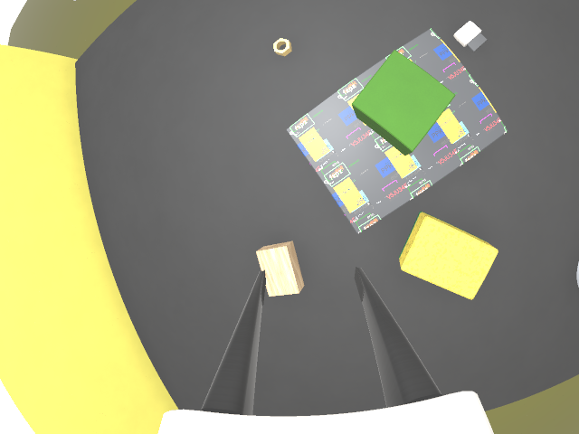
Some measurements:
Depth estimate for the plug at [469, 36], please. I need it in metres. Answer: approx. 0.21 m
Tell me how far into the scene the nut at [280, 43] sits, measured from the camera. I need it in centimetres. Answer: approx. 29 cm
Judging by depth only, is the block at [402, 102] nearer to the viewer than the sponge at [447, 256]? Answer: yep
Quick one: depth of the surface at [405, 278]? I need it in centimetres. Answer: approx. 29 cm
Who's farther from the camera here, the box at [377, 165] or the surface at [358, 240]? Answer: the surface at [358, 240]
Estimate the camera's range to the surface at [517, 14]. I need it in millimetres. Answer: approx. 188 mm
